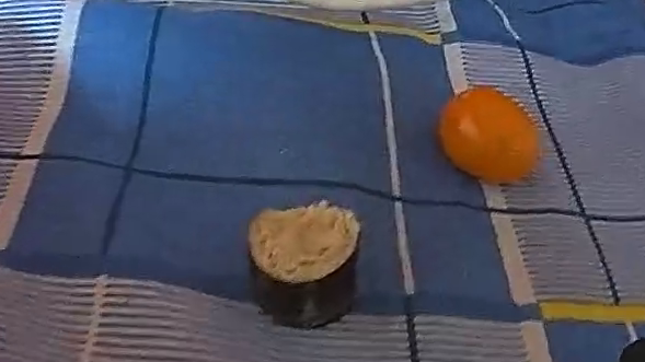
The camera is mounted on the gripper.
Reading the scene left to right like a line of text, which comes first, the orange @ (485, 130) or the sushi roll @ (303, 248)?

The sushi roll.

After a horizontal flip of the image, would the sushi roll @ (303, 248) sit on the right side of the orange @ (485, 130)?

Yes.

